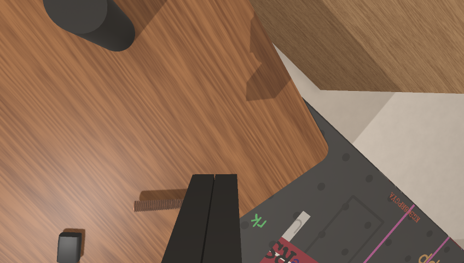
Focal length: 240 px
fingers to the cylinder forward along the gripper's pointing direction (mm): 21
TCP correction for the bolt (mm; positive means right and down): -57, 54
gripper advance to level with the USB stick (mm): 56
